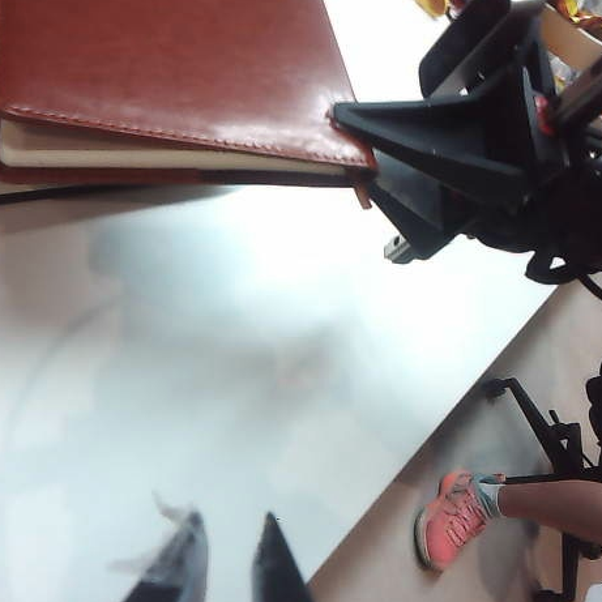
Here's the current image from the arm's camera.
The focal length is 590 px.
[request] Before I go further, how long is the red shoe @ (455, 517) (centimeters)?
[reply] 20.7 cm
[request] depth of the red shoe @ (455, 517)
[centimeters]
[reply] 142.6 cm
